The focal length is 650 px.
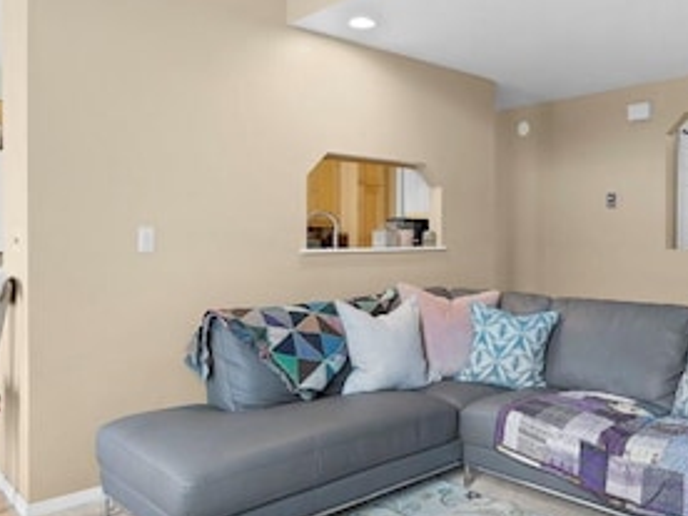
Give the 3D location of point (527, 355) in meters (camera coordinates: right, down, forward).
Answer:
(0.93, 0.49, 3.12)

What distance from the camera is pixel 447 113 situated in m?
4.51

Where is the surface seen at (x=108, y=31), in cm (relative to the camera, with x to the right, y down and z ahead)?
(-101, -101, 311)

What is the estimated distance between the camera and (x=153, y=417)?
2.75m

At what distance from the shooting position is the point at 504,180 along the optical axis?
5.66 metres

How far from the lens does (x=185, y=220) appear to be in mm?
3333

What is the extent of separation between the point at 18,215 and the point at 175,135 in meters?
0.75

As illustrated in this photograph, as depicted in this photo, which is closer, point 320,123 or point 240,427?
point 240,427

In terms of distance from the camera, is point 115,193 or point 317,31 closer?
point 115,193

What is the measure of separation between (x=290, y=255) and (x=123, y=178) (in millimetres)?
965

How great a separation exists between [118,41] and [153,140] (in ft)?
1.49

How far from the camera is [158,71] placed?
3.24 m

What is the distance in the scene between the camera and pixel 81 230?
3.04 meters

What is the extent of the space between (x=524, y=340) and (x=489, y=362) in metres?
0.21

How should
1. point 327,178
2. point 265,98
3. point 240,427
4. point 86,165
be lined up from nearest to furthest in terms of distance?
1. point 240,427
2. point 86,165
3. point 265,98
4. point 327,178

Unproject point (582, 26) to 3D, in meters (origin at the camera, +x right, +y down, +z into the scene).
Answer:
(1.37, -1.32, 3.54)

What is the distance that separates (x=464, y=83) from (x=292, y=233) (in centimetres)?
184

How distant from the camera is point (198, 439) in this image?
8.03 ft

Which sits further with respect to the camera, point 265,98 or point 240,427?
point 265,98

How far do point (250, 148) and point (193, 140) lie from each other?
31 centimetres

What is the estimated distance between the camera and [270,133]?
143 inches

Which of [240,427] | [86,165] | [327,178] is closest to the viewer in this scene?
[240,427]

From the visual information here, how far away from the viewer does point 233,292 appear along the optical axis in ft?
11.5
